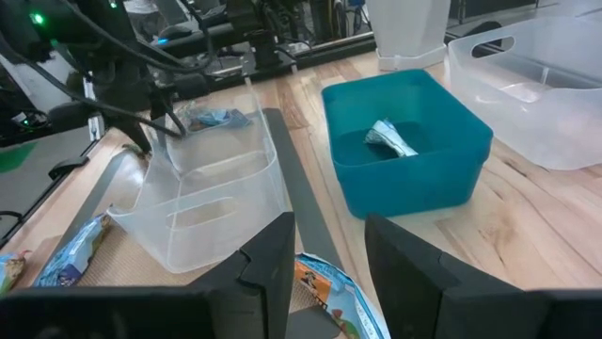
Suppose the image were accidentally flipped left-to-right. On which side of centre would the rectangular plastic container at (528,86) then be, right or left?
left
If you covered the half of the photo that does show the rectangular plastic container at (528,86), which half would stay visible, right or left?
left
